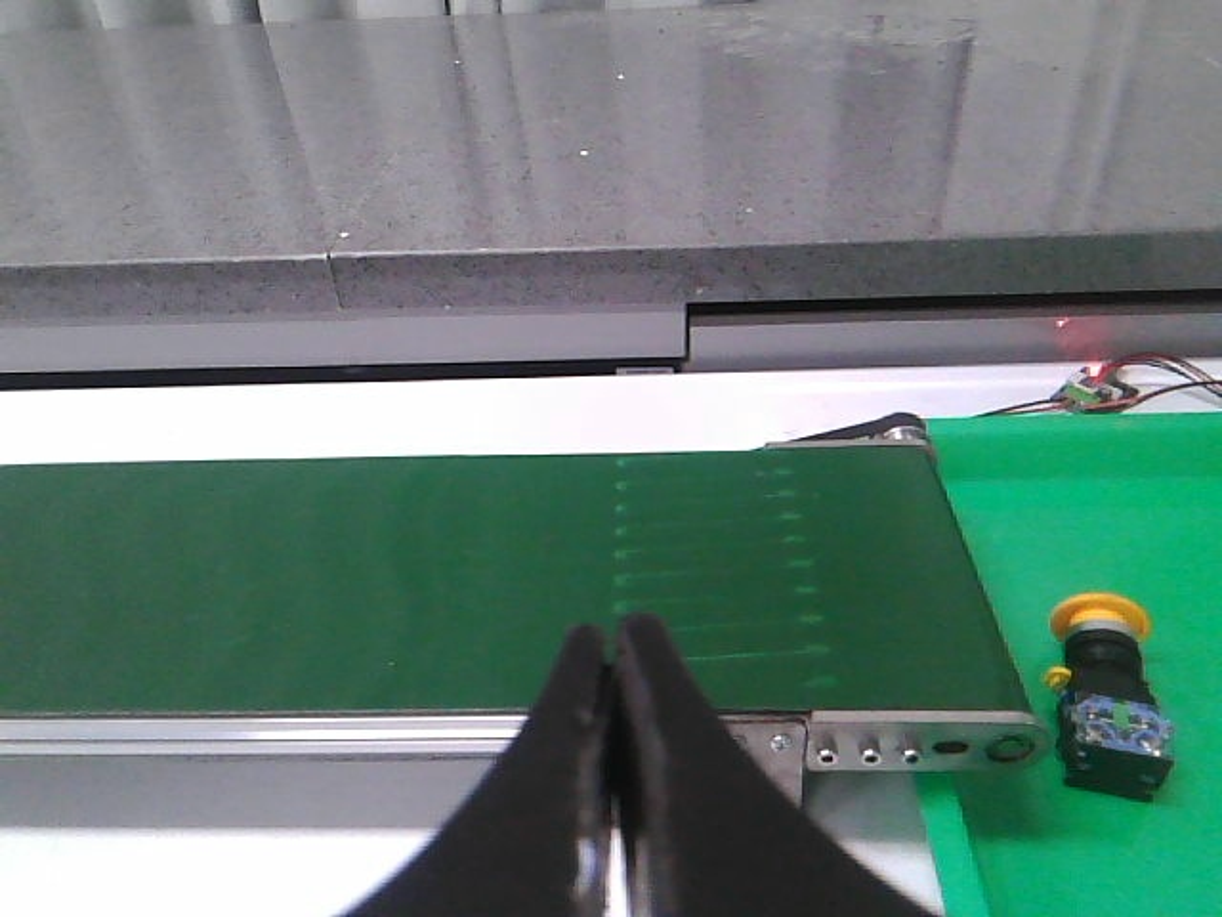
From end to end, how long is the button?
[a] 22mm
[b] 82mm
[c] 43mm
[d] 12mm
[b] 82mm
So how far away from us is the button in this picture?
[a] 208mm
[b] 367mm
[b] 367mm
